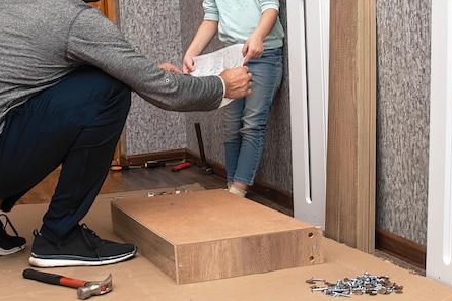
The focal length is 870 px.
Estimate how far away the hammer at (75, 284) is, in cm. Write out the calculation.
Edges: (23, 277), (112, 284)
Actual size across the line of sight ≈ 21.0 cm
Size in the image = √((112 - 23)² + (284 - 277)²) = 89 px
Depth = focal length × actual size / size in the image = 870 × 21.0 / 89 = 205.3 cm
